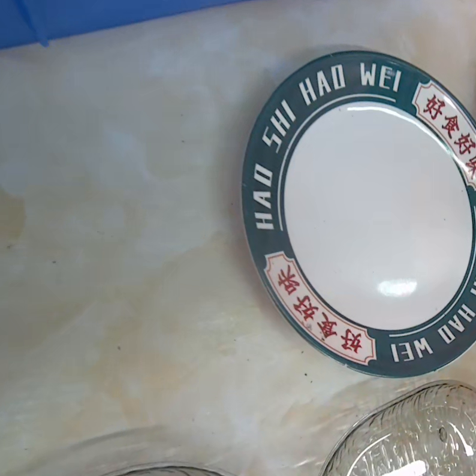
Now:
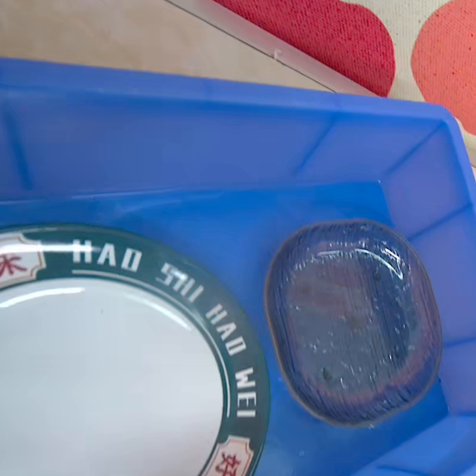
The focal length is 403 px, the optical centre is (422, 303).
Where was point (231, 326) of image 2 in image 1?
out of view
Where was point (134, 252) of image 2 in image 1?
out of view
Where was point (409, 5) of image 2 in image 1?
out of view
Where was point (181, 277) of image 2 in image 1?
out of view
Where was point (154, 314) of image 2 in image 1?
out of view
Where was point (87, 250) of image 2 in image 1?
out of view
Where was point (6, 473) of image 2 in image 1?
out of view
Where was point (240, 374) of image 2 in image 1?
out of view
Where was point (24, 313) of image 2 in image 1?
out of view
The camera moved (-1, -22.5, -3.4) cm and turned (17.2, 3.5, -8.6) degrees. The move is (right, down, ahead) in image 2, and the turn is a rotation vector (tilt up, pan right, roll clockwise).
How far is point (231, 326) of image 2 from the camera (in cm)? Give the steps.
Same point in image 1: out of view, so can't triangulate
Estimated depth: about 25.3 cm
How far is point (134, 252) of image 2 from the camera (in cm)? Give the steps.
Same point in image 1: out of view, so can't triangulate
Estimated depth: about 22.7 cm
